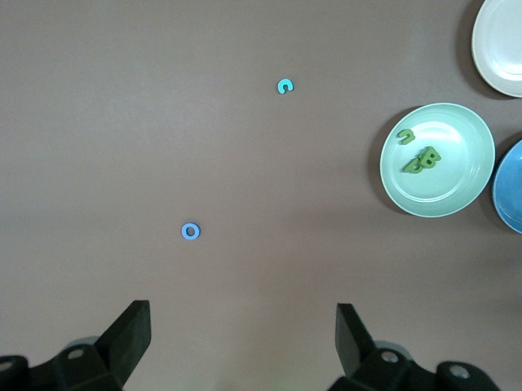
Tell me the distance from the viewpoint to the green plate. ~57.1 centimeters
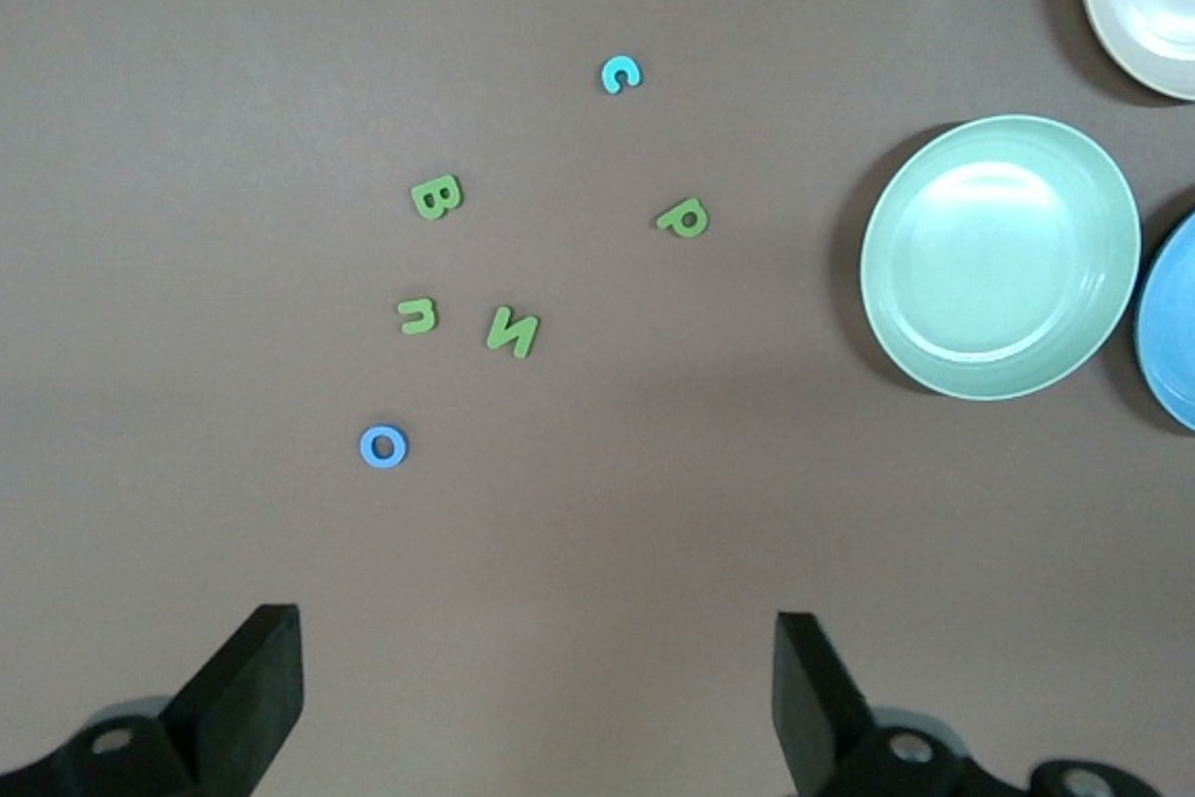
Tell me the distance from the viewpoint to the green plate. ~57.5 centimeters
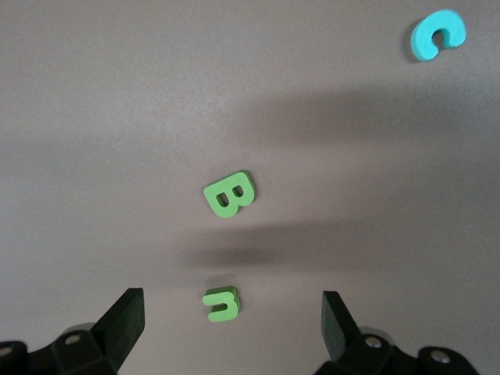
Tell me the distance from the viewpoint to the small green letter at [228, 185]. ~19.7 centimeters
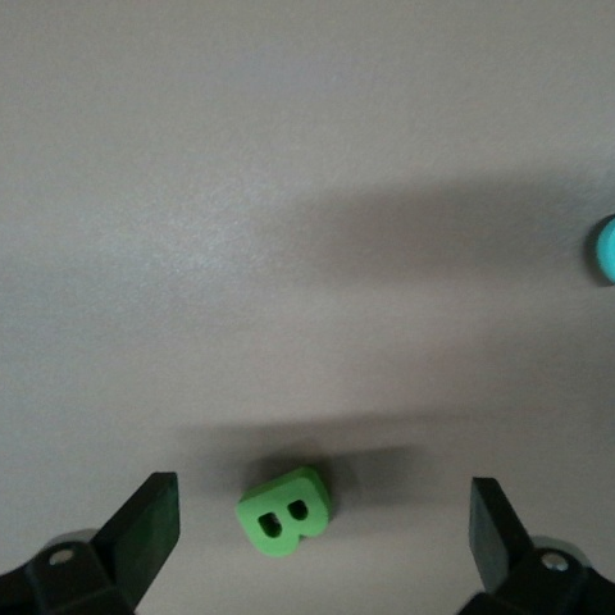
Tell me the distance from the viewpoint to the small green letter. ~17.4 centimeters
